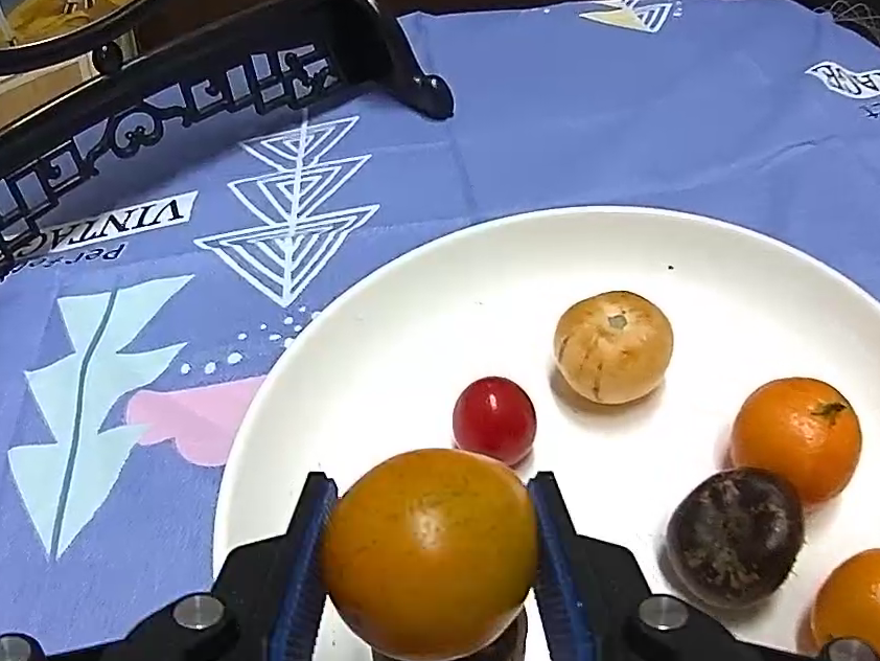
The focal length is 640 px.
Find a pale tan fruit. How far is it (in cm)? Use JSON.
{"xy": [614, 347], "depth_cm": 20.6}
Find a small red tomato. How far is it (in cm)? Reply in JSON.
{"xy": [493, 420], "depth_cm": 20.0}
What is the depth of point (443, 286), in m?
0.254
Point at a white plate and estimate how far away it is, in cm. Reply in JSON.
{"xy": [396, 316], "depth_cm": 24.6}
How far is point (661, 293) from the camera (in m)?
0.256
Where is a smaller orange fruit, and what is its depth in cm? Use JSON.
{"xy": [870, 603], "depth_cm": 13.1}
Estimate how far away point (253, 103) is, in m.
0.409
